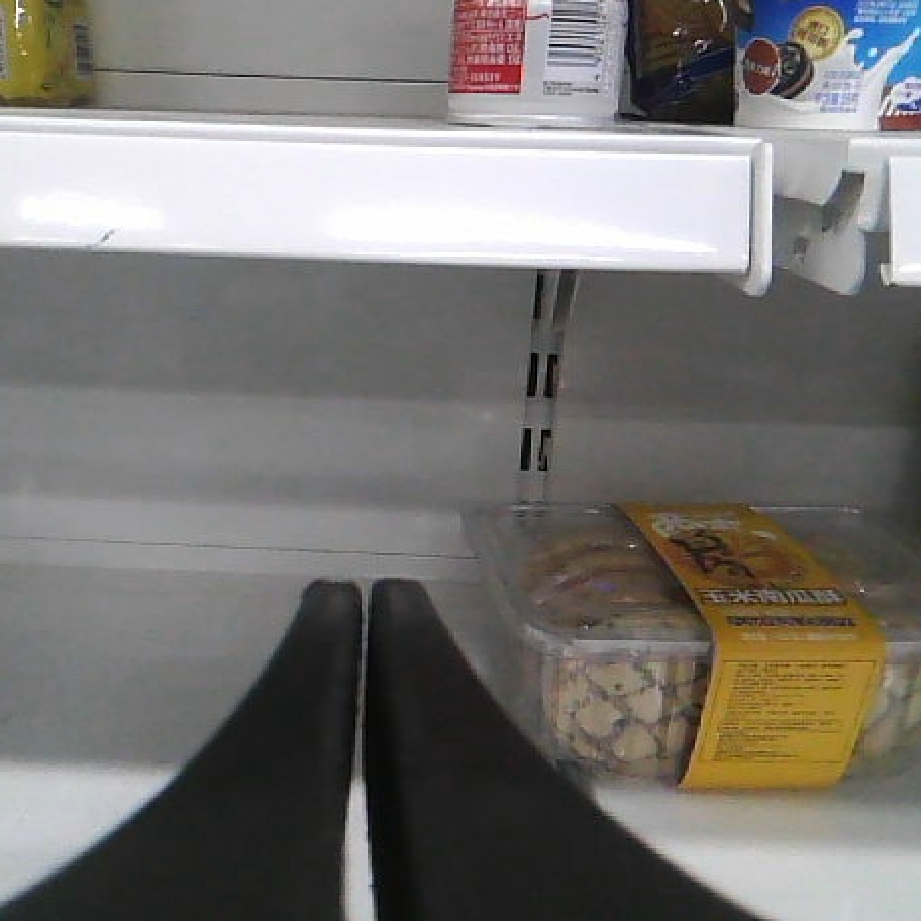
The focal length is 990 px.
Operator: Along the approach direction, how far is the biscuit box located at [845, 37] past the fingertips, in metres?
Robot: 0.238
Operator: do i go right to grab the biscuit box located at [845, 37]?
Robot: yes
